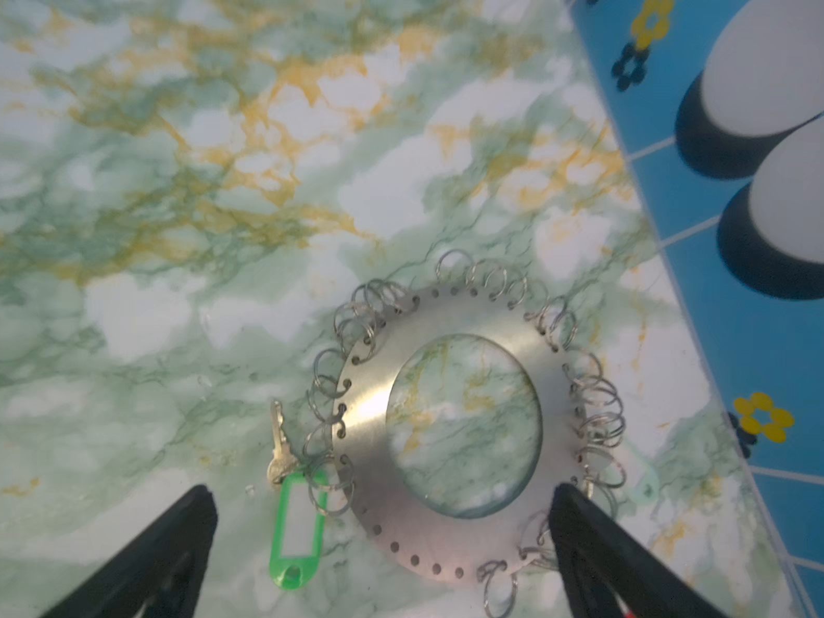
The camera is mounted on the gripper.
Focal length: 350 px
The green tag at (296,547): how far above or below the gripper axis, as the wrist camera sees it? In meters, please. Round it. 0.08 meters down.
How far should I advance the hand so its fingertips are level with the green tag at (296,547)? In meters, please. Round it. About 0.04 meters.
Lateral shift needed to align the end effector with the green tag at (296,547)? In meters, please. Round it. 0.04 meters to the left.
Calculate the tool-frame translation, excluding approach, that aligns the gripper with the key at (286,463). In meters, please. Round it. 0.04 meters to the left, 0.05 meters down.
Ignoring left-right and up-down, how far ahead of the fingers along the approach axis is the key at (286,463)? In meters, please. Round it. About 0.06 meters.
